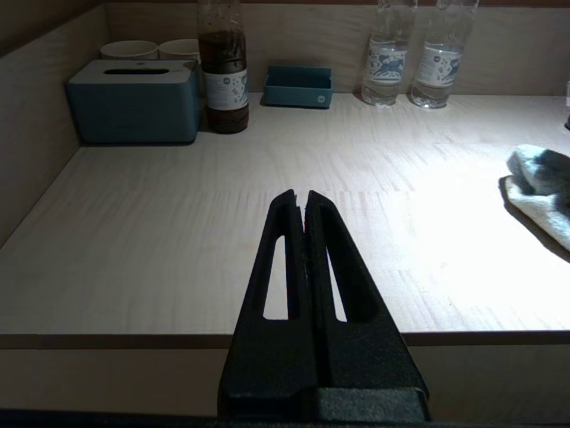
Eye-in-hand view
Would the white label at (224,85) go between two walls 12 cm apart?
yep
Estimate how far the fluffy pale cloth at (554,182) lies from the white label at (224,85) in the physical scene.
around 42.1 cm
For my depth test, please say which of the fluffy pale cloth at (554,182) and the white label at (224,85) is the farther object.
the white label
